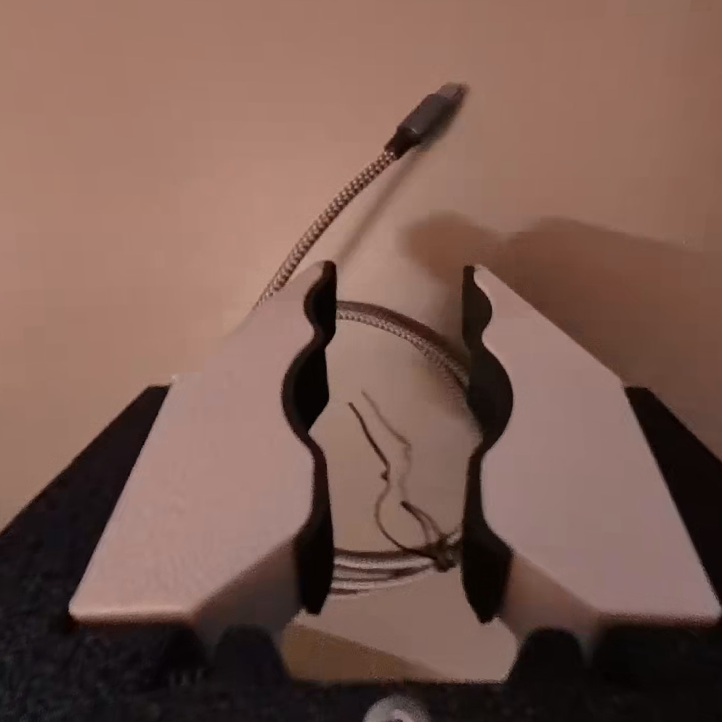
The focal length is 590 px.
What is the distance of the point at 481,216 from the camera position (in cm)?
18.1

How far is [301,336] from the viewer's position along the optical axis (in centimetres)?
10.8

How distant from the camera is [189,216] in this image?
0.205 metres

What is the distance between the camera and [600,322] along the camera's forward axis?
181mm

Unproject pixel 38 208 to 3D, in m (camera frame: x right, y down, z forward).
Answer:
(-0.114, -0.056, 0.218)

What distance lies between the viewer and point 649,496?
2.95 inches

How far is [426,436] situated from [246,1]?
0.503 ft

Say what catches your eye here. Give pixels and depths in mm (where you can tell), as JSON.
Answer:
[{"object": "tan table", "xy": [82, 12], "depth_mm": 193}, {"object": "grey plug", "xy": [428, 118], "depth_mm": 170}, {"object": "coiled grey braided cable", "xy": [383, 559]}]

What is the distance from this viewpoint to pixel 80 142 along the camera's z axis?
0.678 ft

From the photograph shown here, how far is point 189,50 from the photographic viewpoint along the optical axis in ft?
0.618

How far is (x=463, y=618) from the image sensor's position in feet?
0.736

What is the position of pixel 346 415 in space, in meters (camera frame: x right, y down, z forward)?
(-0.004, 0.019, 0.212)
